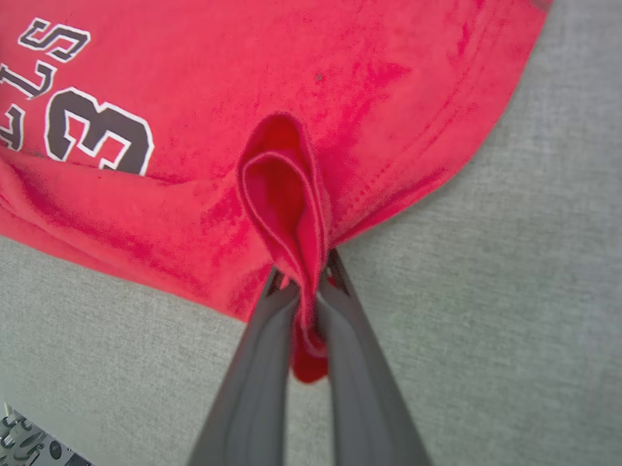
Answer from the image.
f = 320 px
The garment near x=304, y=98 lies at roughly 133 mm from the camera.
Checking the spot at pixel x=179, y=117 against the spot at pixel x=479, y=211, the farther from the camera turns out to be the spot at pixel x=179, y=117.
Looking through the camera, the spot at pixel x=402, y=101 is about 119 mm away.
The distance between the camera and the spot at pixel x=473, y=368 comes out to 111 mm.
Relative to the camera, the spot at pixel x=398, y=96 sits at a depth of 120 mm.
The camera sees the spot at pixel x=294, y=448 at a depth of 128 mm.
The 3D distance between the spot at pixel x=402, y=101 and the spot at pixel x=179, y=117 comes to 104 mm.
